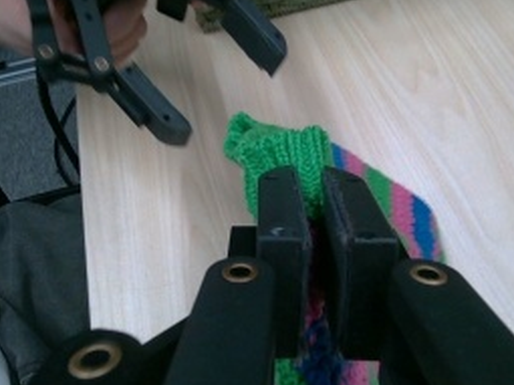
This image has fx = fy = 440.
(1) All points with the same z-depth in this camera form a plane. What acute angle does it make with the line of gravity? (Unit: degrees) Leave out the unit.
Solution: 62
